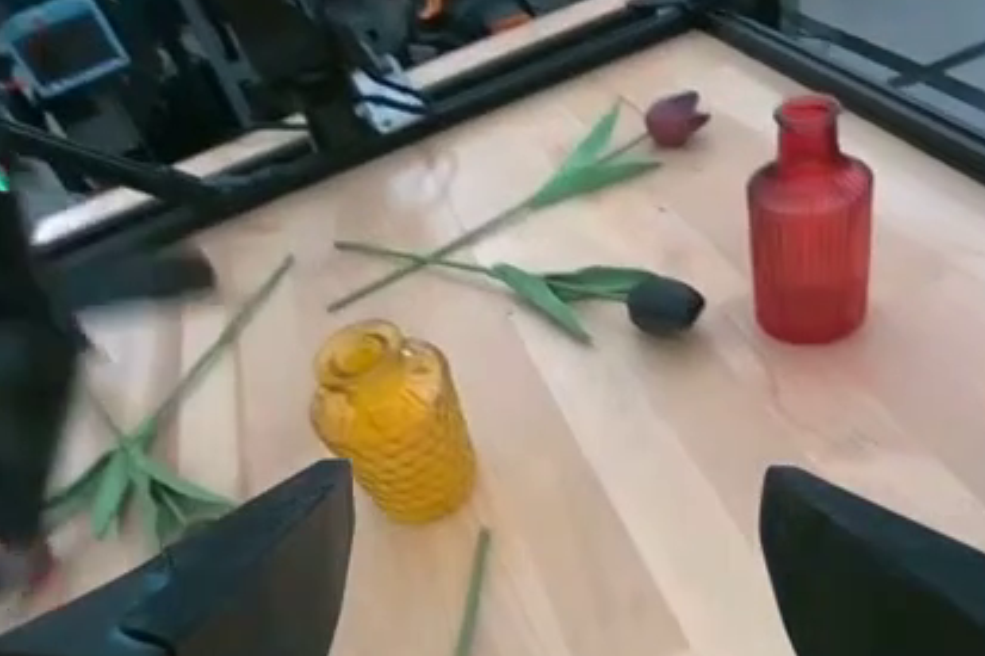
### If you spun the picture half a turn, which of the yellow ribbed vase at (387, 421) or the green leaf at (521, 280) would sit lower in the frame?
the green leaf

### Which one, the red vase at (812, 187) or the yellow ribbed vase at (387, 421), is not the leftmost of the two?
the red vase

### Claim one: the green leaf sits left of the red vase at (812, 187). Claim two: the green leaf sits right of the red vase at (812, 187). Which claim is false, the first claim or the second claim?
the second claim

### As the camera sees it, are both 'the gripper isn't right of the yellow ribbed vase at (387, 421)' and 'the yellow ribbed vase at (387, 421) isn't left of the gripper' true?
no

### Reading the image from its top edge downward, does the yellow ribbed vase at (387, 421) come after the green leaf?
yes

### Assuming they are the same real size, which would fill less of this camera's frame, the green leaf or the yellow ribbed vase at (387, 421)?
the green leaf

